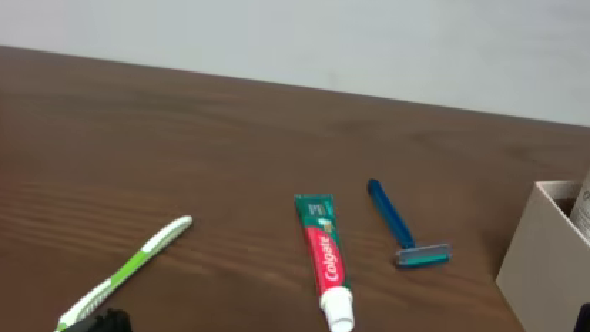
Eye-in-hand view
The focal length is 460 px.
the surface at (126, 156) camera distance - 46.2 cm
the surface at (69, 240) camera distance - 36.1 cm
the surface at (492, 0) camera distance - 51.8 cm
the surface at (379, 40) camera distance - 57.2 cm
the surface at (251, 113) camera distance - 55.4 cm
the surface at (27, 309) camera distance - 30.5 cm
